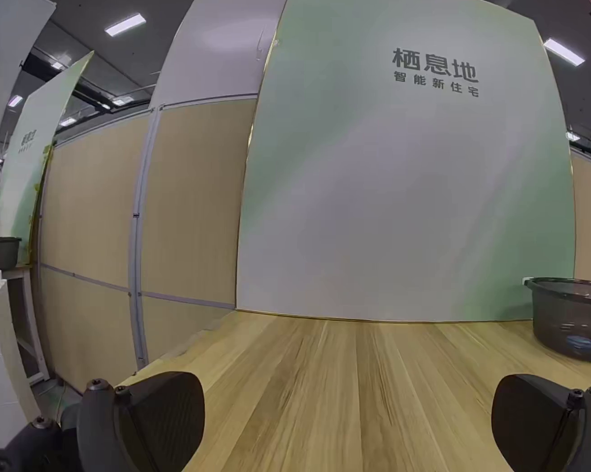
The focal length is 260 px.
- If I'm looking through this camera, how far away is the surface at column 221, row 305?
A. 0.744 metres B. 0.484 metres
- A
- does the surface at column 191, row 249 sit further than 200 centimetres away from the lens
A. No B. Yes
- A
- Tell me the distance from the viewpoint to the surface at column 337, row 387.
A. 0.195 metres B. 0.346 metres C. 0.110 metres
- B
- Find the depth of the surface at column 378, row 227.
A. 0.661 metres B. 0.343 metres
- A
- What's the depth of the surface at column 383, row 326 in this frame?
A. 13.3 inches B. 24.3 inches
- B
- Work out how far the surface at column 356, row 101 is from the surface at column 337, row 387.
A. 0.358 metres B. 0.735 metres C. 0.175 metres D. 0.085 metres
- B
